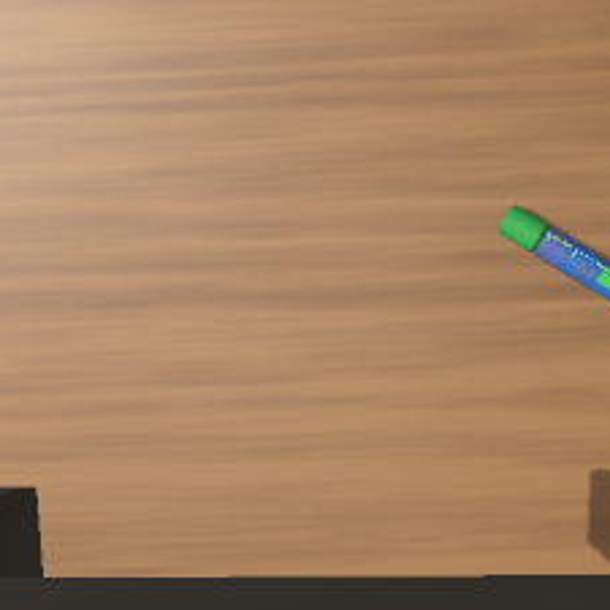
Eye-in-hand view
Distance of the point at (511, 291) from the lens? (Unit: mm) 259 millimeters.
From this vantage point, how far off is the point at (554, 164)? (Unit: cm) 25.5 centimeters.
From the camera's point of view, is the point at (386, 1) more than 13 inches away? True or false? False.
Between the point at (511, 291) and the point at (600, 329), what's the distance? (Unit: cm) 2.3 centimeters.
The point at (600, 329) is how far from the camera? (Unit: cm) 25.7 centimeters.
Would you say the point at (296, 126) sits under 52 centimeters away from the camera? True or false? True.
